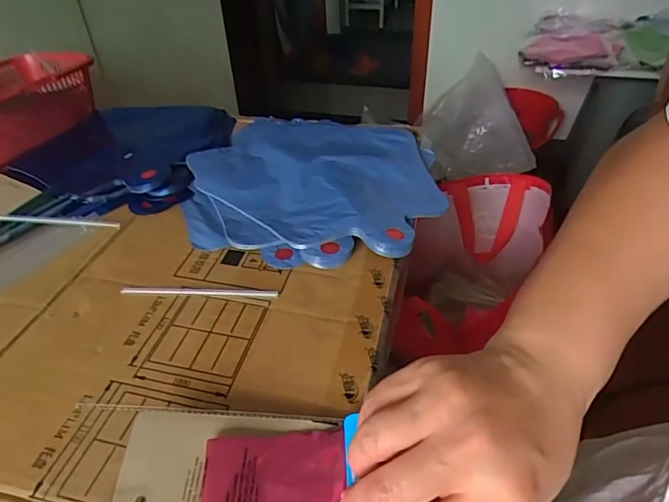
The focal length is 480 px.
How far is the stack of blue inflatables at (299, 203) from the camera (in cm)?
48.0
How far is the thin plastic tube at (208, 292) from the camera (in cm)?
36.5
